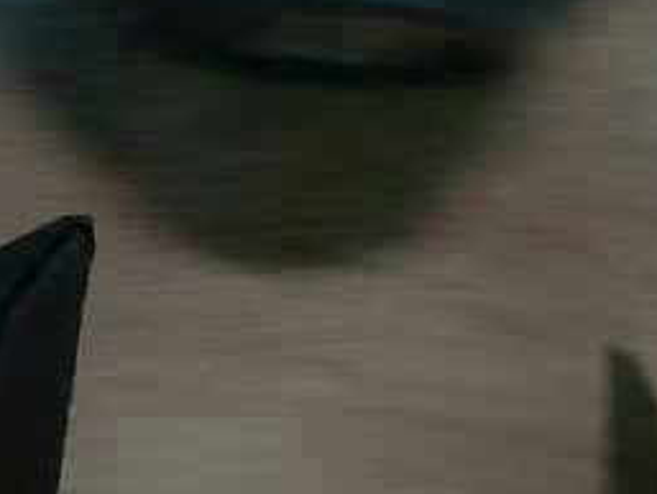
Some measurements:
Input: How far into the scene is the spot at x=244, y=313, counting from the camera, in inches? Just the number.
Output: 4.6
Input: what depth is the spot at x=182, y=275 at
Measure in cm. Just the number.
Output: 11.8
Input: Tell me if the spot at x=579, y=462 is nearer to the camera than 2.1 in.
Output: No.
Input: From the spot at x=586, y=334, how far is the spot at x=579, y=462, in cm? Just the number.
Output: 1.5
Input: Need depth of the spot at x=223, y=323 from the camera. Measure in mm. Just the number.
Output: 117
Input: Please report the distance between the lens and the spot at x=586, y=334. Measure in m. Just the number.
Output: 0.124
